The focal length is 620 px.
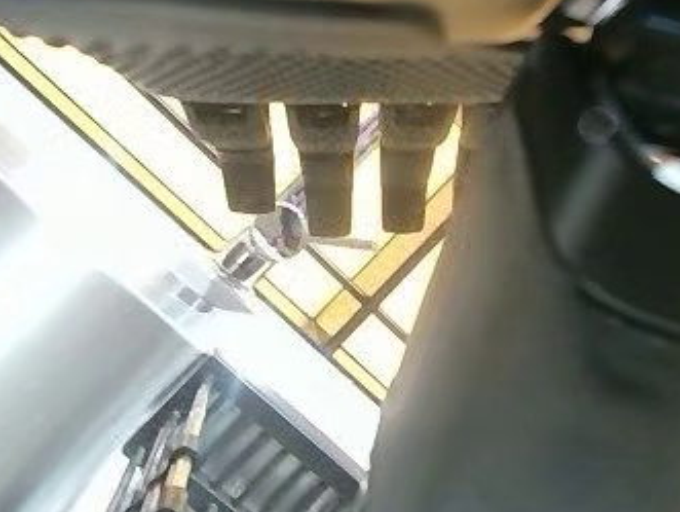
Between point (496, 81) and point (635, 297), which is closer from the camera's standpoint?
point (635, 297)

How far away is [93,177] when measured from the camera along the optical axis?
1.389 ft

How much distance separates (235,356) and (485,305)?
1.256 feet

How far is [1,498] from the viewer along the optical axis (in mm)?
437

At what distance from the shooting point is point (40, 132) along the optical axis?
1.381 ft

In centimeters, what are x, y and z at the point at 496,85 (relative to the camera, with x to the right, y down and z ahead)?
(2.0, -2.1, 7.7)

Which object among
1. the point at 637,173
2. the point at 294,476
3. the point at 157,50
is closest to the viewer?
the point at 637,173

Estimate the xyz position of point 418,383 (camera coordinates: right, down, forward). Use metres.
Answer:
(0.008, 0.013, 0.062)

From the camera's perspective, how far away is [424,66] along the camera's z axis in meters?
0.074

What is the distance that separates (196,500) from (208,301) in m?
0.131

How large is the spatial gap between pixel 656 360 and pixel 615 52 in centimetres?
2.6

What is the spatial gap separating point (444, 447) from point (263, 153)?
8.6 cm

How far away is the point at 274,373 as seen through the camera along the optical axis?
1.439 feet

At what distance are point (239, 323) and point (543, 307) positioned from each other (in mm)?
412

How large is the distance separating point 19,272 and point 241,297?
13.9 cm

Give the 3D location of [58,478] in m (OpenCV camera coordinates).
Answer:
(-0.189, 0.151, 0.437)

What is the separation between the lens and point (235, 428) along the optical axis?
16.40 inches

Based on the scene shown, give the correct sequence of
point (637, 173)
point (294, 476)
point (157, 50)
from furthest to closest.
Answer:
point (294, 476) → point (157, 50) → point (637, 173)

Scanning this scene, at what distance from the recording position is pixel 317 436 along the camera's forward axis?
1.394 ft

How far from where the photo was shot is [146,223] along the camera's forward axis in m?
0.433

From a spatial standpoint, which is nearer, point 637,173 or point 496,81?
point 637,173

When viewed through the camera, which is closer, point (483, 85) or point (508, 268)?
point (508, 268)

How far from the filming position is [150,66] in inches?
3.04
